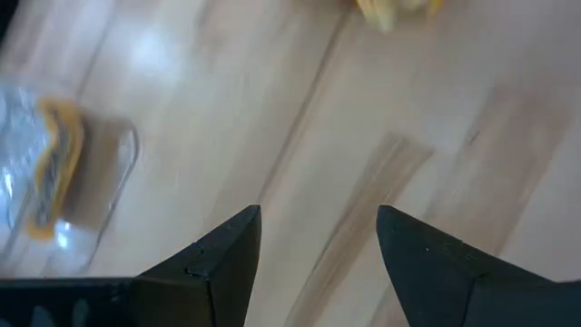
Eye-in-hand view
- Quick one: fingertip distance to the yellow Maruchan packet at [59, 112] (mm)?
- approx 254 millimeters
